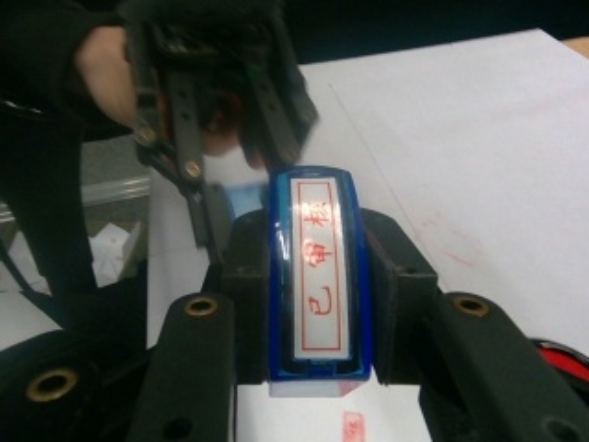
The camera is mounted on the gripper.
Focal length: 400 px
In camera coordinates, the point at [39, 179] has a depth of 0.365 m.
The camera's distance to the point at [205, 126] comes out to 0.202 m.
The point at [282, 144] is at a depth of 0.177 m.
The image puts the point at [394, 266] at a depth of 0.075 m.
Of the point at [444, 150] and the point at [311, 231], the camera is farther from the point at [444, 150].
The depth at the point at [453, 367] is 0.061 m.
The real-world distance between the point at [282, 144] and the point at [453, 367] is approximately 0.132 m.
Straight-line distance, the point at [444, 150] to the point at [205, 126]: 0.247 m.
